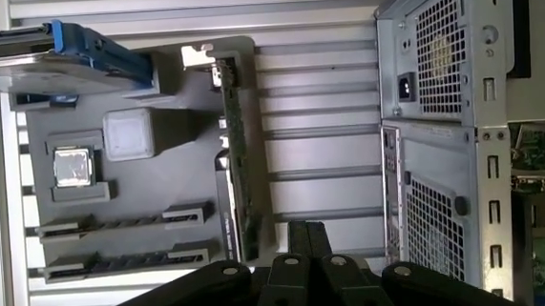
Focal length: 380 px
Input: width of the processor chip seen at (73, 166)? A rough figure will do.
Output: Approximately 3 centimeters
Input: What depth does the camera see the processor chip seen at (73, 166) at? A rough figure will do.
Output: Approximately 34 centimeters
